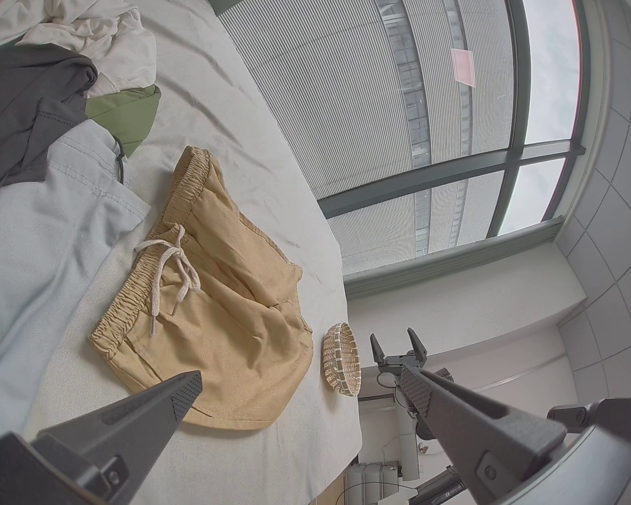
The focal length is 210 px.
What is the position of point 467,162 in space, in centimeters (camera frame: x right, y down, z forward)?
(111.0, -65.9, 130.5)

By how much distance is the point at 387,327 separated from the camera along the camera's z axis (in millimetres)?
1924

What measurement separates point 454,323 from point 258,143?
2.116 meters

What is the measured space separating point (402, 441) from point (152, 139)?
106.01 inches

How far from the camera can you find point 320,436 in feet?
1.530

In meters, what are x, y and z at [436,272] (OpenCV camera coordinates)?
(1.220, 0.181, 1.972)

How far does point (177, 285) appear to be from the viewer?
218 millimetres

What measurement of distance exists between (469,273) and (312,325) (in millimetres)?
2063

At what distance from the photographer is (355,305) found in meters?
2.163

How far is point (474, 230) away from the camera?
1.814 m

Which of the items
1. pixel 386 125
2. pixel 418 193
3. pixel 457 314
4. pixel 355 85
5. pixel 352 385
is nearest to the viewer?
pixel 352 385

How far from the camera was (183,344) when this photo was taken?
0.204 metres

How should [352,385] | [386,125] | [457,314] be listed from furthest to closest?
[457,314]
[386,125]
[352,385]

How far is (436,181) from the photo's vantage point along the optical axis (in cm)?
133.8

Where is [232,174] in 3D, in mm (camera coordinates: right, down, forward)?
(-180, -174, 430)

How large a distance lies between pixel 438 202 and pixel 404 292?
961 mm

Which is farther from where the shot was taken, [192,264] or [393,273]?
[393,273]

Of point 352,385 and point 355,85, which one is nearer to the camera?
point 352,385

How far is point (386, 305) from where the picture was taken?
2.056 metres

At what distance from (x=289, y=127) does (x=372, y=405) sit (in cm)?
273.7

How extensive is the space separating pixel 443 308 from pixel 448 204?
38.39 inches

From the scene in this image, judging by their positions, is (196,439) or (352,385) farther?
(352,385)

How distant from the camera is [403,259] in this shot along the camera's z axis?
2.021 m
